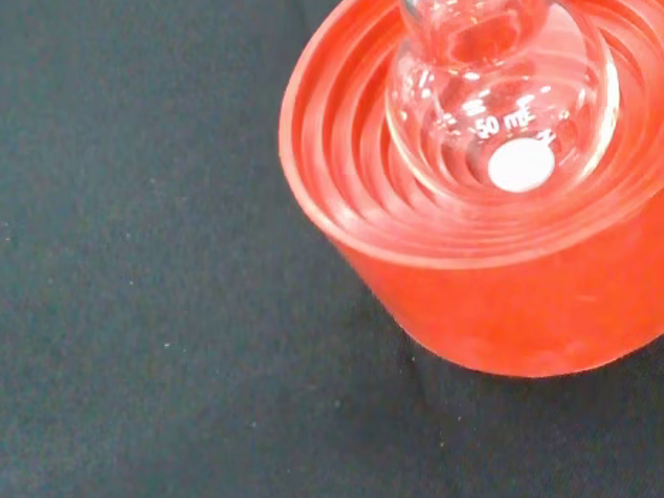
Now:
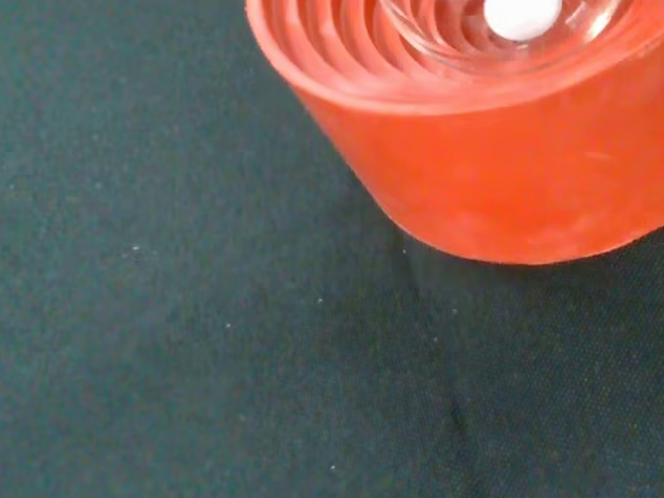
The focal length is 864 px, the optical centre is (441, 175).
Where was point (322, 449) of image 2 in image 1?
out of view
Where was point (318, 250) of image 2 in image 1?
[335, 354]
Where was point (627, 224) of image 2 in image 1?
[612, 347]
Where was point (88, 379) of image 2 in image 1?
[126, 470]
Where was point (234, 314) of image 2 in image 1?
[259, 412]
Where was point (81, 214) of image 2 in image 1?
[116, 311]
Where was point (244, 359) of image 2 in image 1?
[269, 456]
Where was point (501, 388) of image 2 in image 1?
[500, 492]
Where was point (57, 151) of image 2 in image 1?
[93, 247]
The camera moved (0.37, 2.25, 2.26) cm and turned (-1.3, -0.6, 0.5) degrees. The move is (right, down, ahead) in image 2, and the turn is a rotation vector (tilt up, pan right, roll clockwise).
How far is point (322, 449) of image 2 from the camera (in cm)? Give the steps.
In image 1: out of view, so can't triangulate
Depth ~ 16.4 cm
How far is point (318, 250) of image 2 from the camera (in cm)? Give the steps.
In image 1: (335, 354)
Lens distortion: small
Without the rotation = (335, 354) rotated by (1.3, 0.6, -0.5) degrees = (346, 334)
Shift in y = 334 - 250 = 84 px
Pixels from centre = 334 - 175 = 159 px
Depth = (focal length * move down - pixels from centre * move ahead) / shift = (864 * 2.25 - 159 * 2.26) / 84 = (1944 - 359.34) / 84 = 1584.66 / 84 = 18.9 cm
